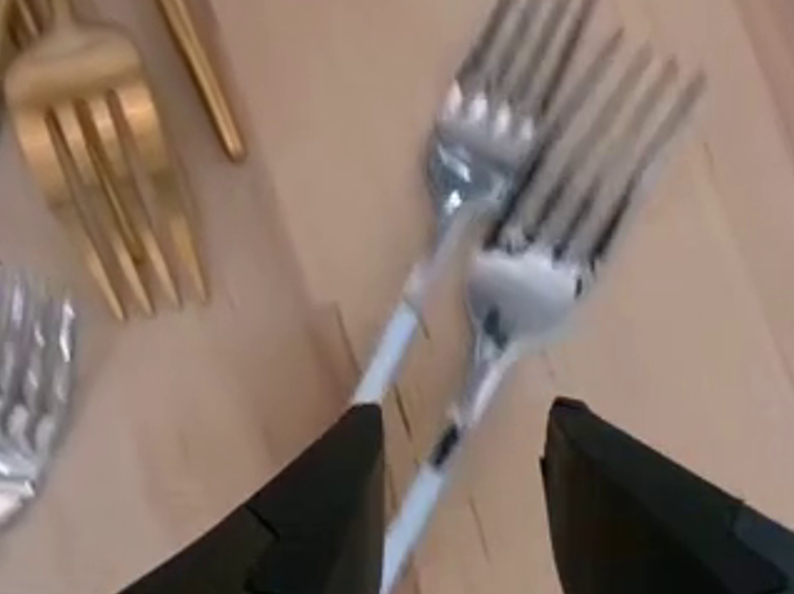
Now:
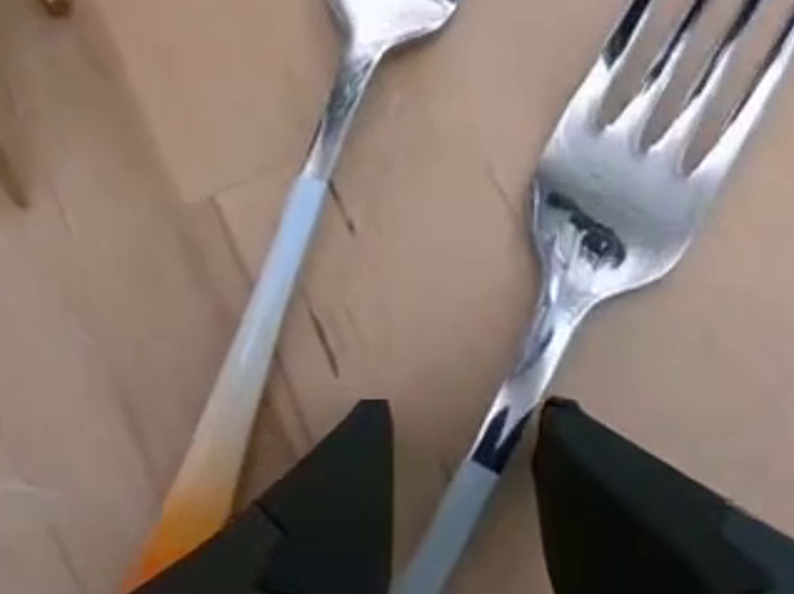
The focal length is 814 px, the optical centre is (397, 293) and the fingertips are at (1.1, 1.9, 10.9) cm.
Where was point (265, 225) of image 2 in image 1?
[369, 326]
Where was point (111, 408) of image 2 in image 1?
[258, 441]
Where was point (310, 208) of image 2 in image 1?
[402, 318]
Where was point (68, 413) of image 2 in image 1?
[230, 441]
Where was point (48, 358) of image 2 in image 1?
[218, 404]
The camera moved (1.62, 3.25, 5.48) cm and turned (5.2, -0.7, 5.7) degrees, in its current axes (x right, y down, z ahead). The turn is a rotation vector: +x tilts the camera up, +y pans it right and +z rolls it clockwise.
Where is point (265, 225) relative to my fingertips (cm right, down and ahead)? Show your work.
Match in image 1: (369, 326)
Lens distortion: small
Without the rotation = (369, 326) rotated by (-5.2, 0.7, -5.7) degrees = (386, 402)
Disparity in y = 402 - 225 = 177 px
Pixels from centre = 402 - 293 = 109 px
Depth = (focal length * move down - pixels from centre * move ahead) / disparity = (814 * 3.25 - 109 * 5.48) / 177 = (2645.5 - 597.32) / 177 = 2048.18 / 177 = 11.6 cm
Right of the camera = (x - centre x) * depth / focal length = (265 - 397) * 11.6 / 814 = -1.9 cm
Down from the camera = (y - centre y) * depth / focal length = (225 - 293) * 11.6 / 814 = -1.0 cm
Offset = (right, down, depth) - fingertips = (-1.9, -1.0, 11.6) - (1.1, 1.9, 10.9) = (-3.0, -2.9, 0.7) cm
Would the fingertips close on that exact spot? no
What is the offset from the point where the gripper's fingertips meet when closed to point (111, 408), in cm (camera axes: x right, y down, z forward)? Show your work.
Match in image 1: (258, 441)
Lens distortion: small
Without the rotation = (258, 441) rotated by (-5.2, 0.7, -5.7) degrees = (285, 531)
Disparity in x = 285 - 111 = 174 px
Pixels from centre = 285 - 397 = -112 px
Depth = (focal length * move right - pixels from centre * move ahead) / disparity = (814 * 1.62 - (-112) * 5.48) / 174 = (1318.68 - (-613.76)) / 174 = 1932.44 / 174 = 11.1 cm
Right of the camera = (x - centre x) * depth / focal length = (111 - 397) * 11.1 / 814 = -3.9 cm
Down from the camera = (y - centre y) * depth / focal length = (408 - 293) * 11.1 / 814 = 1.6 cm
Offset = (right, down, depth) - fingertips = (-3.9, 1.6, 11.1) - (1.1, 1.9, 10.9) = (-5.0, -0.3, 0.2) cm
Would the fingertips close on that exact spot? maybe
